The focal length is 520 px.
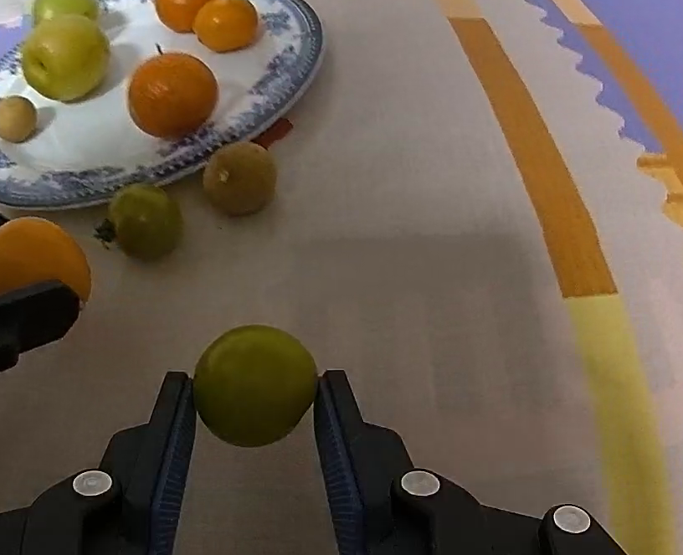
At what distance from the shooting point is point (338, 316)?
6.81 inches

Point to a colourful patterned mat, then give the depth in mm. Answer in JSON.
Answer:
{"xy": [497, 191], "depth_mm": 202}

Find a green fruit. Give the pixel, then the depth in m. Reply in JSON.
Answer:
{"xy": [147, 220], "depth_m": 0.173}

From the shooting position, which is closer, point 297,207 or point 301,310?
point 301,310

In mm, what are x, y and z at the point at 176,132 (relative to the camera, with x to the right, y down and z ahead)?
(-71, -63, 209)

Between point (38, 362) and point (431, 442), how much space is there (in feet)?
0.453

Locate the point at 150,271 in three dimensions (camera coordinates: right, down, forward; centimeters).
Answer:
(-7.1, -0.2, 18.4)

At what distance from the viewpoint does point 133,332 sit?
169mm

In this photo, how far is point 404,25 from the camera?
27.5 cm

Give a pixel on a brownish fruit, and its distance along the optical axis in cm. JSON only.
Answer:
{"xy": [241, 177], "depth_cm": 18.2}

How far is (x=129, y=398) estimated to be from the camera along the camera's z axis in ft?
0.512

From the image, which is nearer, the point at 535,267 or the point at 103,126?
the point at 535,267

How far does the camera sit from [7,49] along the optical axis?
0.951ft

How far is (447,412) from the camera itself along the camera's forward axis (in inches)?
6.04

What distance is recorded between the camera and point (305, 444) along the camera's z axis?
5.86 inches

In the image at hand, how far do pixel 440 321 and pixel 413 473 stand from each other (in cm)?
9.3

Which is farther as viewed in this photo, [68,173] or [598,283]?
[68,173]

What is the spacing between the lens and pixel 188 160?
0.652ft

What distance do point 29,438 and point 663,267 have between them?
244 millimetres

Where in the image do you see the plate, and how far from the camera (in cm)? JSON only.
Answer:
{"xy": [288, 64], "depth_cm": 23.6}

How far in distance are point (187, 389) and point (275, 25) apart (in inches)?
8.96
